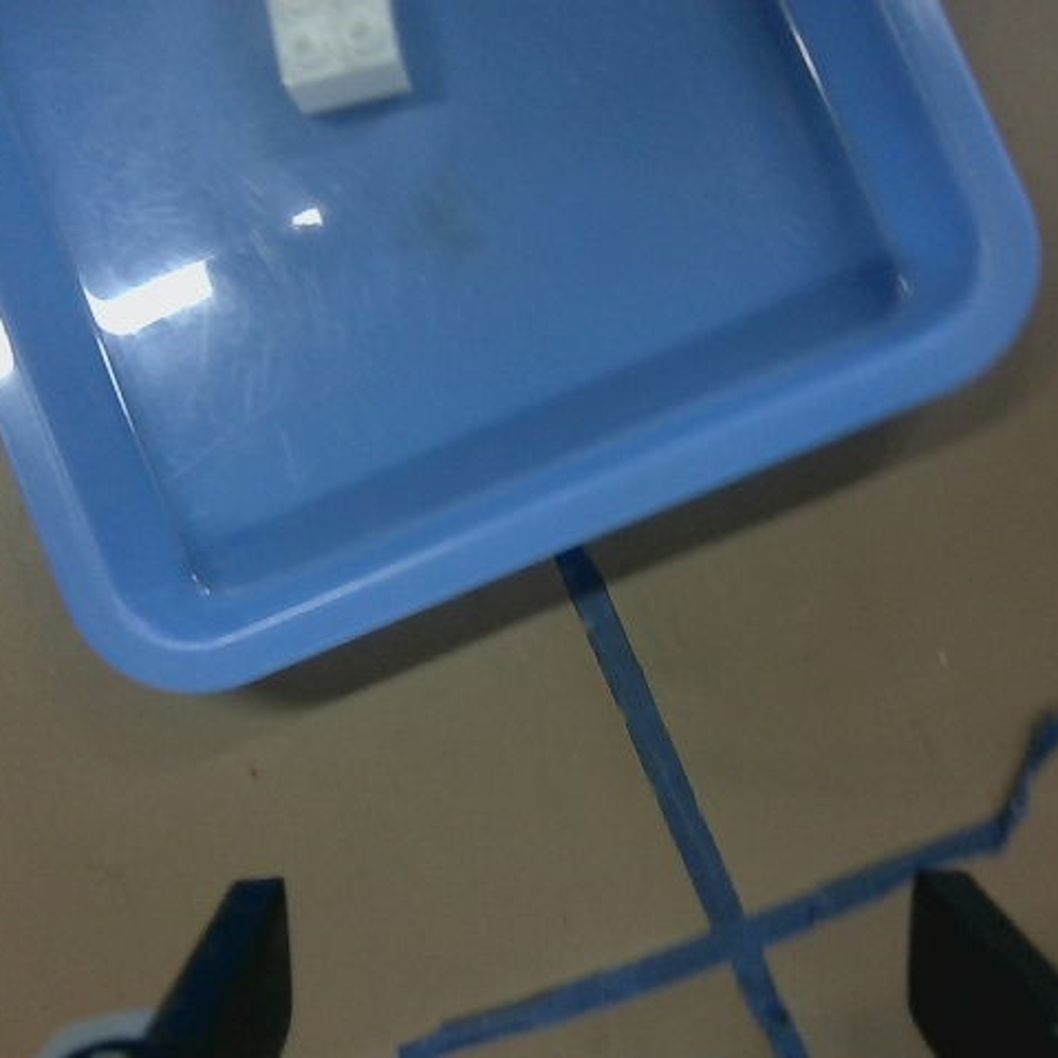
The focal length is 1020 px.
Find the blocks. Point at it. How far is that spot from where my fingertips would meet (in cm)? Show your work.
Where the fingertips would meet: pixel (595, 905), depth ≈ 16.0 cm
Blocks: pixel (338, 42), depth ≈ 27.6 cm
Ahead = object depth - fingertip depth = 27.6 - 16.0 = 11.6 cm
Right of the fingertips ≈ -6.2 cm
Down from the fingertips ≈ -19.0 cm
Total distance = sqrt(ahead^2 + right^2 + down^2) = sqrt(11.6^2 + (-6.2)^2 + (-19.0)^2) = 23.1 cm
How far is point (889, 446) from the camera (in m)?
0.28
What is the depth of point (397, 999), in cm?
29.1
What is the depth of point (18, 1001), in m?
0.30
